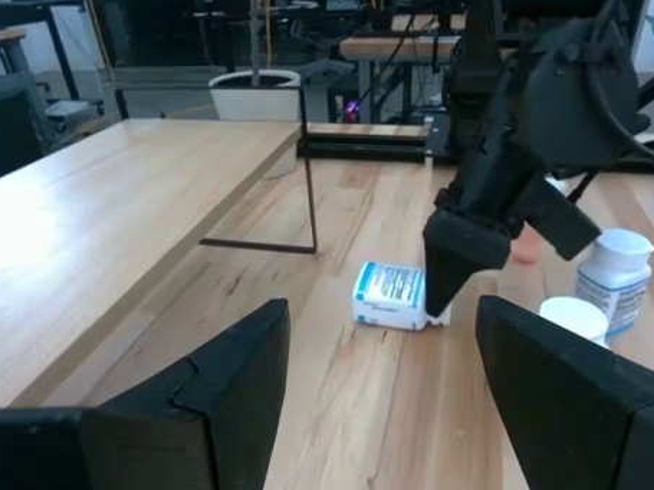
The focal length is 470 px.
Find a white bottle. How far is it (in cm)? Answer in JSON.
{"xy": [614, 270], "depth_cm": 35.6}
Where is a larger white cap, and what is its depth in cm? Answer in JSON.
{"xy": [569, 312], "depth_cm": 29.0}
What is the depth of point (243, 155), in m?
0.379
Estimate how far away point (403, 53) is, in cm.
200.1
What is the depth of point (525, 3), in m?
0.299
